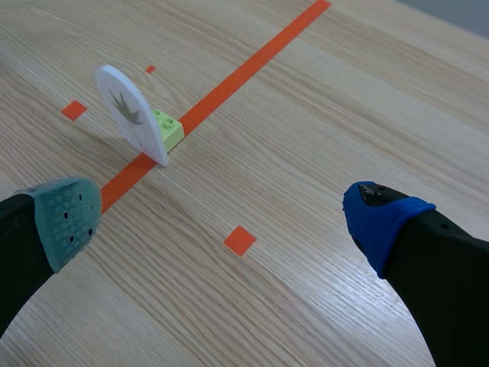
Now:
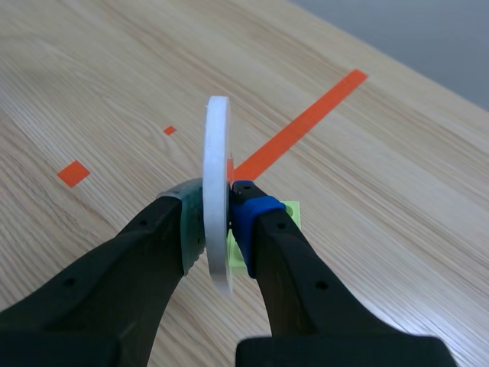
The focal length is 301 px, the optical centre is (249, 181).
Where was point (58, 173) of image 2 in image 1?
[61, 111]
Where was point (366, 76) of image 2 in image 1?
[329, 4]
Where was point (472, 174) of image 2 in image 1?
[426, 80]
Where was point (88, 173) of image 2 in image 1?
[85, 108]
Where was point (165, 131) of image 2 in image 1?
[146, 70]
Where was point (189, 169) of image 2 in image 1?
[169, 98]
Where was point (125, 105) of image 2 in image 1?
[111, 52]
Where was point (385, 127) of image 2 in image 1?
[345, 47]
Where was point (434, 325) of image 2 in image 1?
hidden
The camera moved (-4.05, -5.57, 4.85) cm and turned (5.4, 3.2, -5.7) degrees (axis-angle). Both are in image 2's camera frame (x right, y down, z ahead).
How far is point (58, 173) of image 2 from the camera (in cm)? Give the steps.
Same point in image 1: (61, 111)
Lens distortion: small
Corrected for the turn = (61, 111) rotated by (-5.4, -3.2, 5.7) degrees = (48, 119)
Shift in y = 119 - 173 = -54 px
Pixels from centre = 119 - 181 = -62 px
Depth = (focal length * move down - pixels from centre * move ahead) / shift = (301 * (-5.57) - (-62) * 4.85) / (-54) = (-1676.57 - (-300.7)) / (-54) = -1375.87 / (-54) = 25.5 cm
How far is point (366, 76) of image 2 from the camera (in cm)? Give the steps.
Same point in image 1: (329, 4)
Lens distortion: small
Corrected for the turn = (329, 4) rotated by (-5.4, -3.2, 5.7) degrees = (323, 50)
Shift in x = 323 - 366 = -43 px
Pixels from centre = 323 - 249 = 74 px
Depth = (focal length * move right - pixels from centre * move ahead) / shift = (301 * (-4.05) - 74 * 4.85) / (-43) = (-1219.05 - 358.9) / (-43) = -1577.95 / (-43) = 36.7 cm
